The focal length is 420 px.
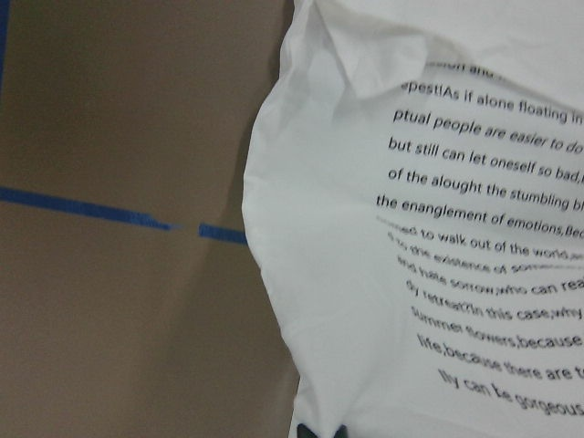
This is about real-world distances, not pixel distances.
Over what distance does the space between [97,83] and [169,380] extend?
0.745ft

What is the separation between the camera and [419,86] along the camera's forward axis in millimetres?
290

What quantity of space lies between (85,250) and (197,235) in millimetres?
83

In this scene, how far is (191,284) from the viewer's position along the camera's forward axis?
12.66 inches

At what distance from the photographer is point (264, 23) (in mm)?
298

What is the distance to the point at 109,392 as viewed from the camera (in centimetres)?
33.0

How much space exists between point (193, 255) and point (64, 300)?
0.103 metres

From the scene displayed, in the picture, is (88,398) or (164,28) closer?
(164,28)

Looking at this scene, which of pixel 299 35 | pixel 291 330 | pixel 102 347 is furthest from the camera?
pixel 102 347

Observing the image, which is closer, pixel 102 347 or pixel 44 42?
pixel 44 42

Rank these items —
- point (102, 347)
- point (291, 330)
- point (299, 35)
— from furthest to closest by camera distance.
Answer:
1. point (102, 347)
2. point (299, 35)
3. point (291, 330)

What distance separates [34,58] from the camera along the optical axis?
292mm

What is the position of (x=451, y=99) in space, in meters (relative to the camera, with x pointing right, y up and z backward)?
(0.110, 0.085, -0.293)

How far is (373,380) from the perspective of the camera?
0.509ft

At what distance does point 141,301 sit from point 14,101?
16.7 centimetres

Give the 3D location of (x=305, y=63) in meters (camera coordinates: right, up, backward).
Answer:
(0.009, 0.109, -0.293)

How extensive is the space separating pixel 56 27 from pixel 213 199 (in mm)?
158

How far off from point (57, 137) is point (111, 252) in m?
0.090

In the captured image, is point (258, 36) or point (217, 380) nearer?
point (258, 36)

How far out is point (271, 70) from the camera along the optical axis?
302 mm

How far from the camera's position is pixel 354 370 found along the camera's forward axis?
0.498 ft

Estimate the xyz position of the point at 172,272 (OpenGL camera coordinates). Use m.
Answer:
(-0.090, -0.038, -0.319)

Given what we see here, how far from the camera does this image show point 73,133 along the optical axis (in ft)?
0.984
